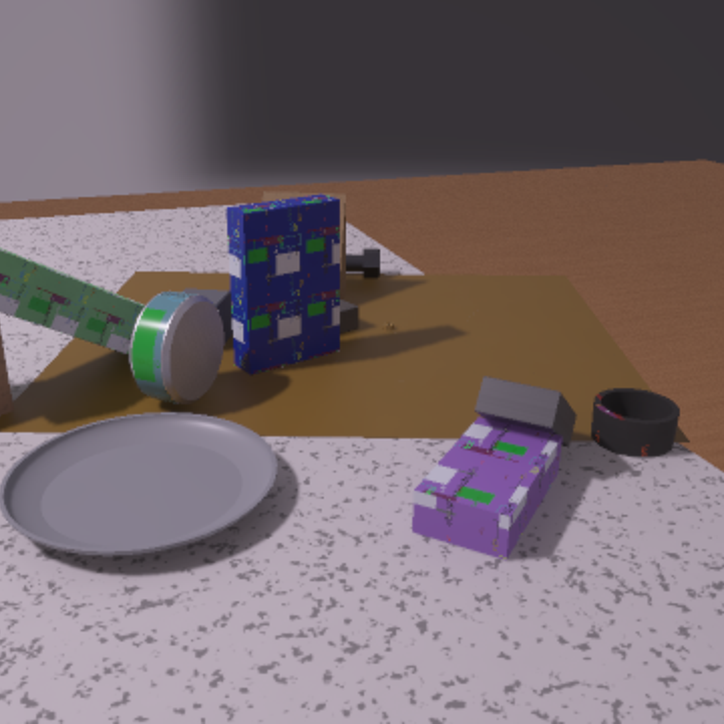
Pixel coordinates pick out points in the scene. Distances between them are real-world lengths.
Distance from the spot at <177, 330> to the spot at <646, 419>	35.1 cm
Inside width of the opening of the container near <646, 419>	4.8 cm
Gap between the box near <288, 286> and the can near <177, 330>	2.2 cm
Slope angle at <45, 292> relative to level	90°
